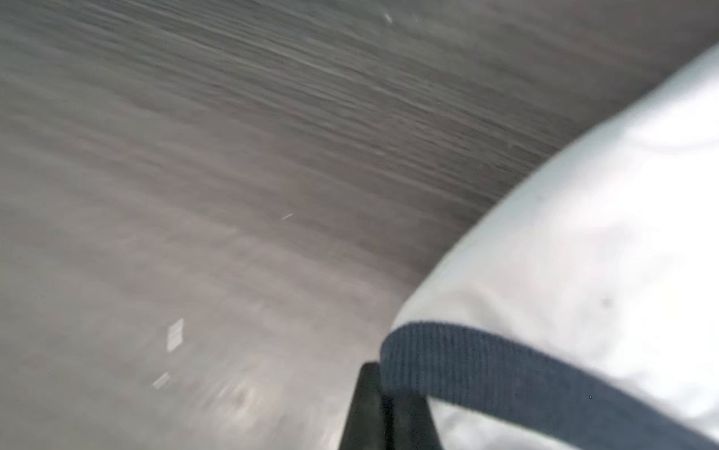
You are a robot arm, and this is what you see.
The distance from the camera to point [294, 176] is 0.146 metres.
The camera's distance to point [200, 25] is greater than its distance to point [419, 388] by 0.050 metres.
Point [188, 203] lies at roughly 0.152 metres from the camera.
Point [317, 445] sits 0.157 metres from the camera.
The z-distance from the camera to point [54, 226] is 0.158 metres.
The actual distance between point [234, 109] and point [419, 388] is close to 0.113 metres.
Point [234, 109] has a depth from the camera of 0.146 metres.
